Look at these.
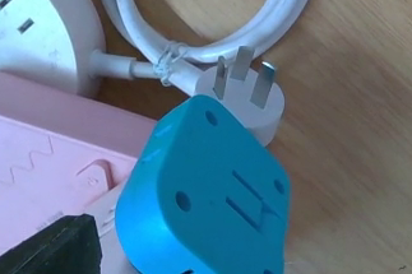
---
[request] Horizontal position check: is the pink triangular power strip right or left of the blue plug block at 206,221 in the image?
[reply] Left
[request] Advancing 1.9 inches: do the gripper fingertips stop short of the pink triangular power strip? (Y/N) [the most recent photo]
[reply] Y
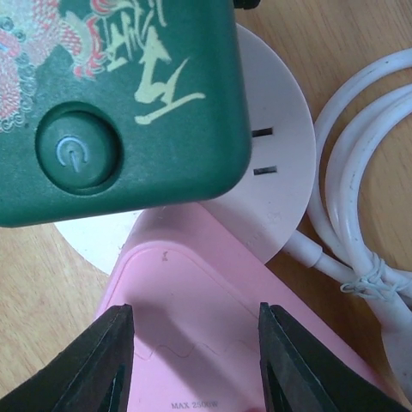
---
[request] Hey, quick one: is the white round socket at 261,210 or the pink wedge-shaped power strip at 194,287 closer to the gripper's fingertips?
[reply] The pink wedge-shaped power strip
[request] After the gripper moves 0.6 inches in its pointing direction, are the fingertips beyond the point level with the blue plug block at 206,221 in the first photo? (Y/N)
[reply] N
